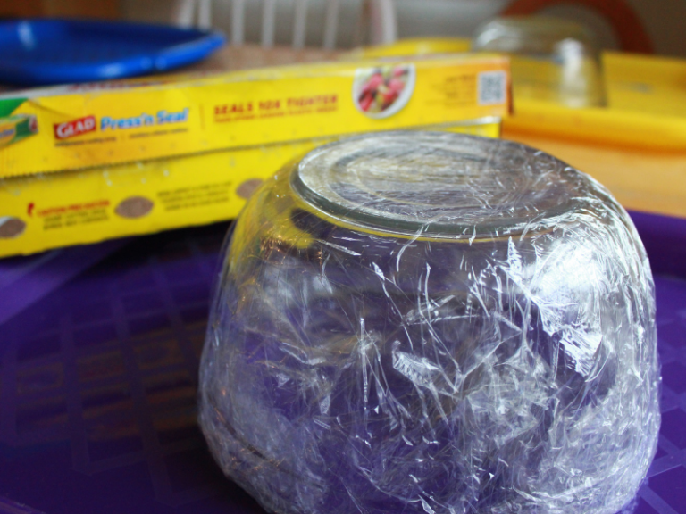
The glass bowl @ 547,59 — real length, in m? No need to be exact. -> It comes to about 0.15 metres.
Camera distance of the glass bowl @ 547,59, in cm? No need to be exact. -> I'd say 91 centimetres.
